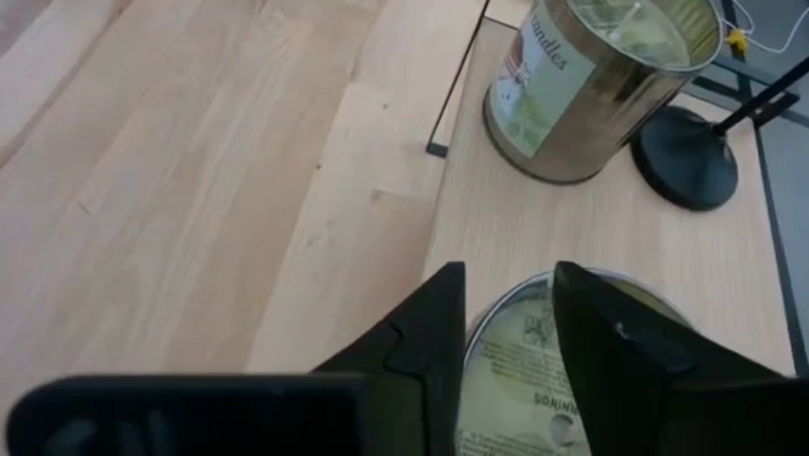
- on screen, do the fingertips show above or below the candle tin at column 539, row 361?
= Above
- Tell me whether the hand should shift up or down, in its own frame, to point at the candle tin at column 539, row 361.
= Down
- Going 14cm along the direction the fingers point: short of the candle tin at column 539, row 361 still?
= No
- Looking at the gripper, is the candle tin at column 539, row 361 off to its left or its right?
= right
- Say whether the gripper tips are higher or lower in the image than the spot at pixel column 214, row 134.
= Lower
